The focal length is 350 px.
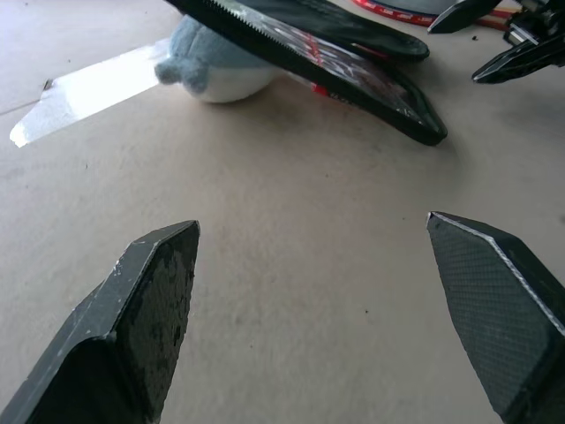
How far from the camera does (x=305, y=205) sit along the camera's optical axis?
212 millimetres

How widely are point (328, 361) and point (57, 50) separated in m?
0.324

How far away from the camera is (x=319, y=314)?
0.551ft

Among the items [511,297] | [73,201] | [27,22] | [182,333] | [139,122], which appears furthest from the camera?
[27,22]

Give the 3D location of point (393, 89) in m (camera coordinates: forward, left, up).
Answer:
(0.265, -0.086, 0.097)

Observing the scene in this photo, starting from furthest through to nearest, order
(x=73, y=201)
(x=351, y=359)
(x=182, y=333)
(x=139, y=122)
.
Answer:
1. (x=139, y=122)
2. (x=73, y=201)
3. (x=351, y=359)
4. (x=182, y=333)

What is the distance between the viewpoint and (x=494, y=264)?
0.070 m

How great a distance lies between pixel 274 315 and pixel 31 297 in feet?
0.363

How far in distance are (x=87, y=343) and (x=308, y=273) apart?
13.5cm

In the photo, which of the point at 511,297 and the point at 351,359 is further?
the point at 351,359

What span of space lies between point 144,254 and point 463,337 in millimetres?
76

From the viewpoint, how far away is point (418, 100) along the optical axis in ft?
0.911

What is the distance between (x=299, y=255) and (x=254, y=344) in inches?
2.10

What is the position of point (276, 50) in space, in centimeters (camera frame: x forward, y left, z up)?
(18.5, 0.3, 8.9)

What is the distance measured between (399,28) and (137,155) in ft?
1.152

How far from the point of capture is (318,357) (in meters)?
0.155

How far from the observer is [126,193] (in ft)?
0.660

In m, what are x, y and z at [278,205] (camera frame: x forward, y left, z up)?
(0.209, 0.002, 0.006)

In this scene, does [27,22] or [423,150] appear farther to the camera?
[27,22]

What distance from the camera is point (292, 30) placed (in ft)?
0.774

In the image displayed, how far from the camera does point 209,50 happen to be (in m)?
0.219

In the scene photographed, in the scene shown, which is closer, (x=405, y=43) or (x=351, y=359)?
(x=351, y=359)

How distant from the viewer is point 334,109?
0.904 feet
